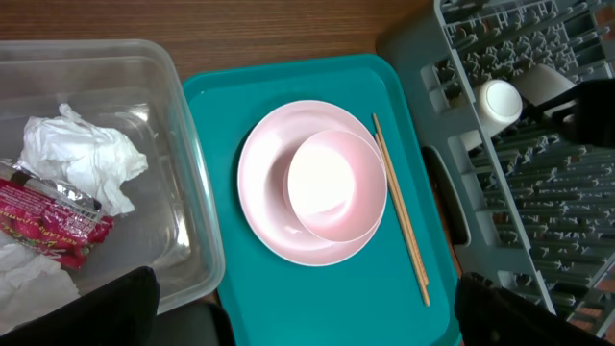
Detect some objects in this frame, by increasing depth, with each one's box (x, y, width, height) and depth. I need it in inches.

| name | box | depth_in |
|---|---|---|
| pink snack wrapper | [0, 166, 113, 103] | 8.7 |
| crumpled white tissue | [0, 232, 80, 103] | 9.4 |
| crumpled white tissue | [18, 104, 130, 112] | 9.6 |
| clear plastic bin | [0, 40, 225, 273] | 10.8 |
| pink plate | [237, 101, 145, 165] | 13.6 |
| pink bowl | [287, 130, 100, 112] | 14.8 |
| teal tray | [184, 55, 276, 291] | 15.1 |
| wooden chopstick | [373, 114, 57, 193] | 16.3 |
| gray dish rack | [377, 0, 238, 336] | 18.6 |

